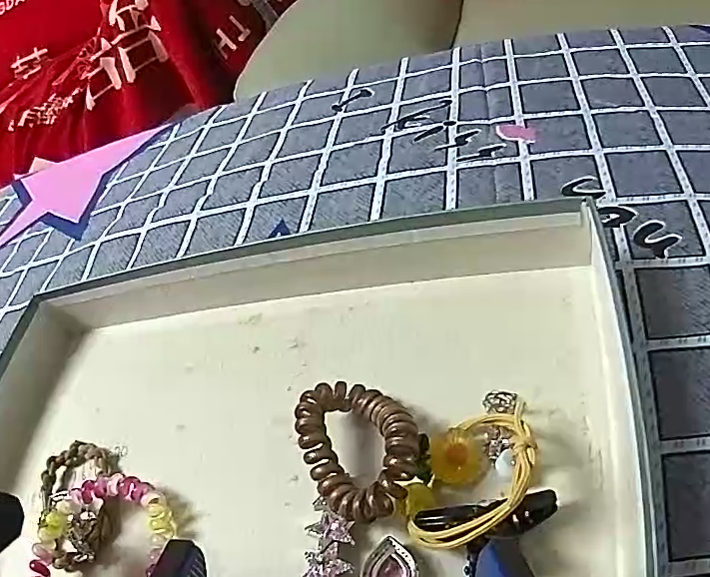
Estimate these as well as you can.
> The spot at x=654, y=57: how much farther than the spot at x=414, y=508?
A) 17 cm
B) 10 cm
A
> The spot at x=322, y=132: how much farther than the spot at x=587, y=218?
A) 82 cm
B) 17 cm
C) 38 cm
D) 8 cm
B
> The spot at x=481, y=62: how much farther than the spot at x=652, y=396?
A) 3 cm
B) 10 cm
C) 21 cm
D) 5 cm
C
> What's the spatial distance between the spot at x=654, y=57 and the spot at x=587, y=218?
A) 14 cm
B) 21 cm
B
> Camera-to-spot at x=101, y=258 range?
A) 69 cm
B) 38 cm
B
